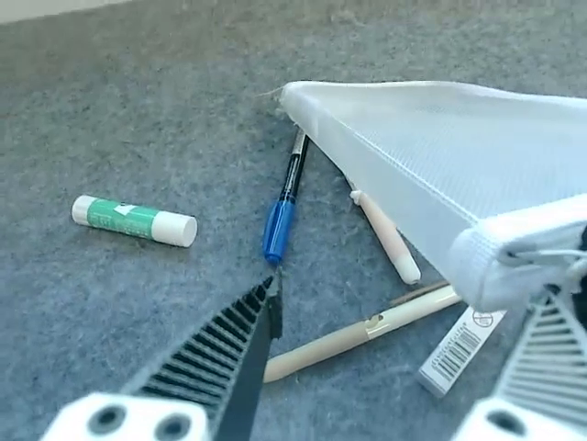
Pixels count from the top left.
What's the glue stick's width in centimetres? 2.0 cm
How long would a straight line from the blue pen at (280, 220) to the cream pen at (367, 331) be in centimetres? 8.7 cm
Report the point-to-point distance between the white pen at (385, 237) and the glue stick at (135, 220). Measure in centimetres. 16.1 cm
